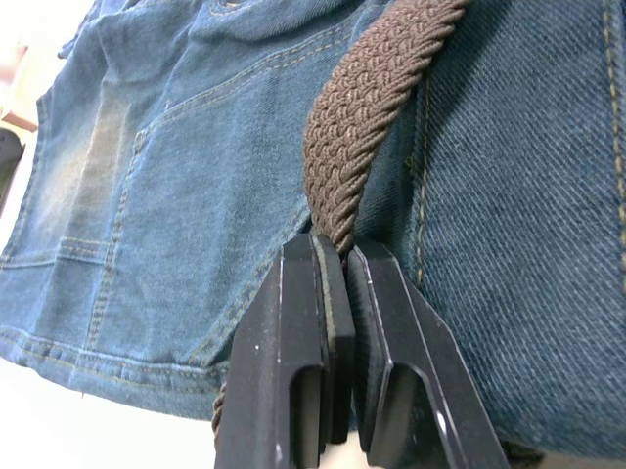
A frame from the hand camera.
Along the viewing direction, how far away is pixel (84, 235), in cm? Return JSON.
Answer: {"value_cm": 25.8}
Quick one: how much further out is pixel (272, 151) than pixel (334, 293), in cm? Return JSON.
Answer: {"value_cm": 9.2}
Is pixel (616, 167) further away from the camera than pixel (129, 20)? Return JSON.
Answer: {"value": false}
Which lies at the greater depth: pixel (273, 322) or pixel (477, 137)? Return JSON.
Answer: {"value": "pixel (477, 137)"}
